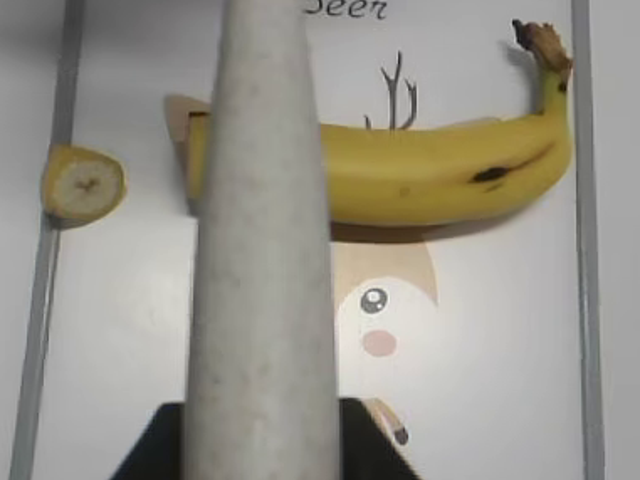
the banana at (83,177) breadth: 0.031m.
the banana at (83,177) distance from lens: 0.310m.
